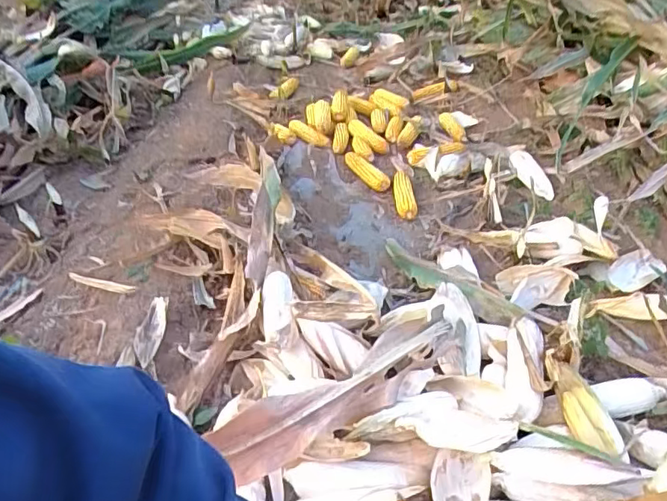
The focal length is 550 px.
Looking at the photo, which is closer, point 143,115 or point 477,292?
point 477,292

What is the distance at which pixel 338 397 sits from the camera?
2.784ft

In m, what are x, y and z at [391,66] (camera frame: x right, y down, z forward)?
(0.260, -0.825, 2.442)

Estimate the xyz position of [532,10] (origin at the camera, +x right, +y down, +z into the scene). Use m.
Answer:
(0.858, -1.036, 2.315)

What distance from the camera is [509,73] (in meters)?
2.154

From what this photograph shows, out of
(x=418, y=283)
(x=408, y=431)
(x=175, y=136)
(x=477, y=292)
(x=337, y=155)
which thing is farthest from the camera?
(x=175, y=136)

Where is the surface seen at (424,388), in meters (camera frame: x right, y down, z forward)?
(0.165, 0.248, 0.979)

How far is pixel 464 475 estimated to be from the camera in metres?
0.841

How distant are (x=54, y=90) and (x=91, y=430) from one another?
230.5 centimetres

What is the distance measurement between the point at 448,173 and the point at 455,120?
0.428 metres

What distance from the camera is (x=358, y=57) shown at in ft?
8.589

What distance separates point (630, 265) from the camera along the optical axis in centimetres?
123.4

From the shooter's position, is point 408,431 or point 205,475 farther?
point 408,431

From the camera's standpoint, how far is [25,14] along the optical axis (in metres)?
2.405

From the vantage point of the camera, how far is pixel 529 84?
2.099 m

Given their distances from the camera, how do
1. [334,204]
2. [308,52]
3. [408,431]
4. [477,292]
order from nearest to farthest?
[408,431]
[477,292]
[334,204]
[308,52]

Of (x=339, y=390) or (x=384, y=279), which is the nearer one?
(x=339, y=390)

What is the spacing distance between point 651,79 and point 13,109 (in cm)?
215.5

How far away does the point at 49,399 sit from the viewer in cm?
26.4

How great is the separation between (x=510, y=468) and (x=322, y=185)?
1042 mm

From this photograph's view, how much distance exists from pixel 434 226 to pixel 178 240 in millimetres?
677

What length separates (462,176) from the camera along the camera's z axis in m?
1.622

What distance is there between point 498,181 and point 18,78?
169.9 centimetres
